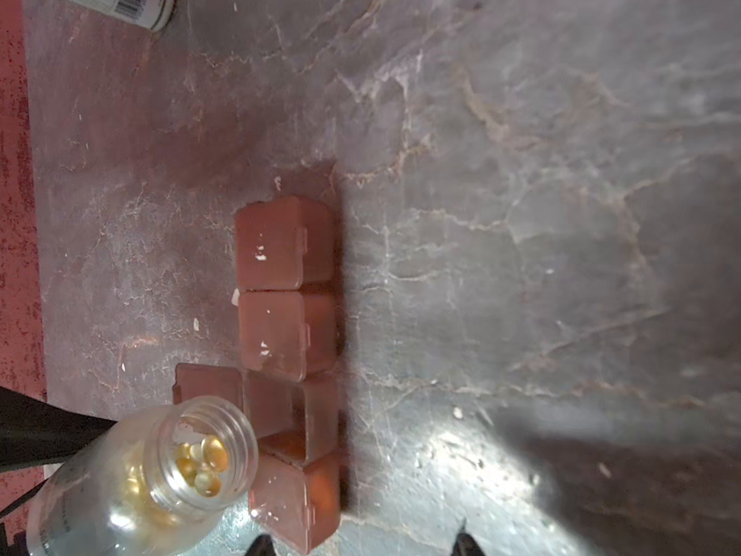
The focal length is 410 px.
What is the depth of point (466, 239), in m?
0.114
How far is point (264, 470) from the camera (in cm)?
15.5
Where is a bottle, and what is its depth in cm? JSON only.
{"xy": [129, 503], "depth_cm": 13.4}
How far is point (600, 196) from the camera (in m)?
0.091
